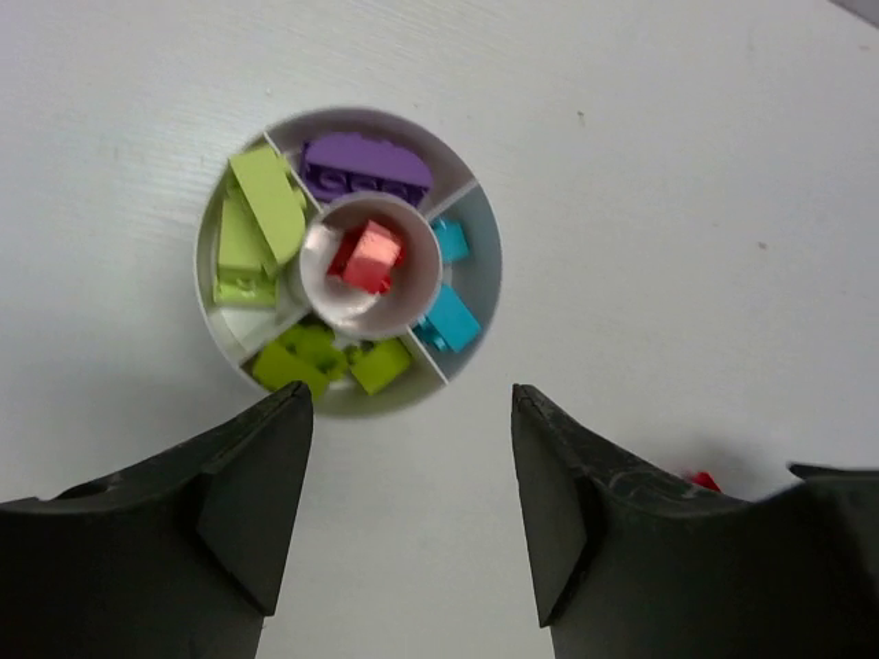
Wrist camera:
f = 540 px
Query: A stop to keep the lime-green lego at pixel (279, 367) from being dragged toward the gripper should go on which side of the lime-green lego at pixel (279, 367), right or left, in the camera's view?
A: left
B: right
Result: B
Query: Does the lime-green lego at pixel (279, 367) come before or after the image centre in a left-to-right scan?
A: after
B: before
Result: B
